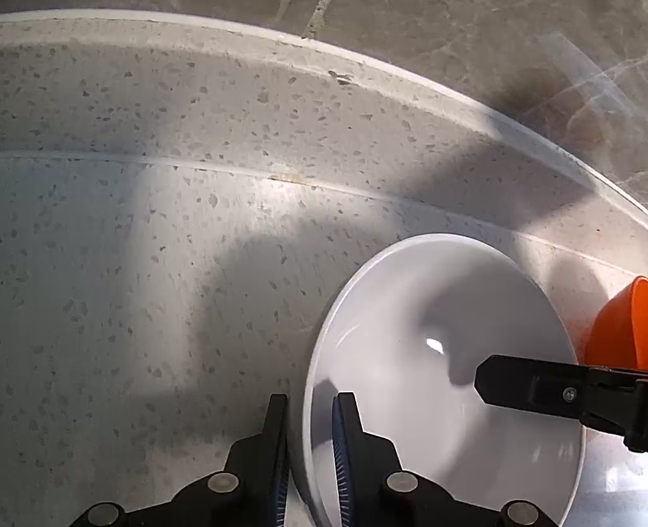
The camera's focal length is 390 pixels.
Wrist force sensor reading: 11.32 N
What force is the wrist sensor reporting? 11.32 N
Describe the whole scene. A smooth white bowl sits on a pale, speckled surface with a curved raised rim, with black gripper fingers on either side of the bowl's edge. Another black mechanical part reaches in from the right, near an orange object that is partly out of view. Strong light casts shadows across the scene, and a grey-brown veined surface shows beyond the rim.
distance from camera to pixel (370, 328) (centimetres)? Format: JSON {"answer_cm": 14.7}
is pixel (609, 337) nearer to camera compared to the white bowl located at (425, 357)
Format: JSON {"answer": false}
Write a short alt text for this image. A black robot gripper holds the rim of a white bowl on a speckled, pale surface.
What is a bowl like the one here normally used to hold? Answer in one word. Food
